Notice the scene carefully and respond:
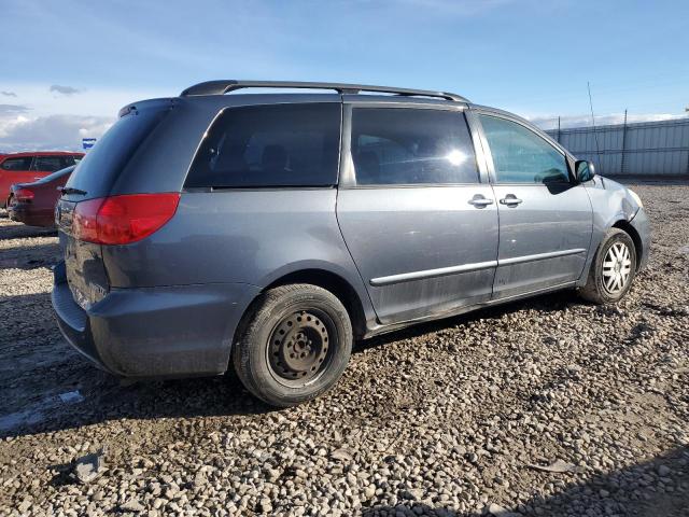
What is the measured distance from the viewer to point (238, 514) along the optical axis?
7.48 ft

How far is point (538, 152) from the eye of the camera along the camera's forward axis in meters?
4.56

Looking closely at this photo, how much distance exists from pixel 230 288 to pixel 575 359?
8.22 ft

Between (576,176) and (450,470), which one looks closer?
(450,470)

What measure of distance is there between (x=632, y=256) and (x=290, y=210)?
376cm

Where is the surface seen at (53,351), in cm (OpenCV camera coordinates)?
(-226, 72, 414)

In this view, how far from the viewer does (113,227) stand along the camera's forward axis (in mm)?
2699

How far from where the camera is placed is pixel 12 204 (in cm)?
1020

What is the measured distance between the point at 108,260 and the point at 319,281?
120 centimetres

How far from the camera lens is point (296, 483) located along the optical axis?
2.49m

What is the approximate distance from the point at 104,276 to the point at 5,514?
113cm

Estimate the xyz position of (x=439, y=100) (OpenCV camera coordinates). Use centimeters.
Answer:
(72, -119, 403)

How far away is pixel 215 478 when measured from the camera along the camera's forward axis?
2.53 m

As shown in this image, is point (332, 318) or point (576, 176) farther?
point (576, 176)

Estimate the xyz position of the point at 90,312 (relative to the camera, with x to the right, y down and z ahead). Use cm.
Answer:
(-131, 28, 277)

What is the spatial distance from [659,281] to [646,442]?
3.56 metres

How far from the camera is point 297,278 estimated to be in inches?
125

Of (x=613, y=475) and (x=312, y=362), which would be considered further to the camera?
(x=312, y=362)

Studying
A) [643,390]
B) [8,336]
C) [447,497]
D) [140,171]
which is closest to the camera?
[447,497]

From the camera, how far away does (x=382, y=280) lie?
3436 millimetres

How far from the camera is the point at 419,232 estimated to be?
357cm

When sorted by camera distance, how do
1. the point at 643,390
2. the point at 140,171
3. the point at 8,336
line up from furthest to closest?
the point at 8,336
the point at 643,390
the point at 140,171

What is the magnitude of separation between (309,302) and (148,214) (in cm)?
102
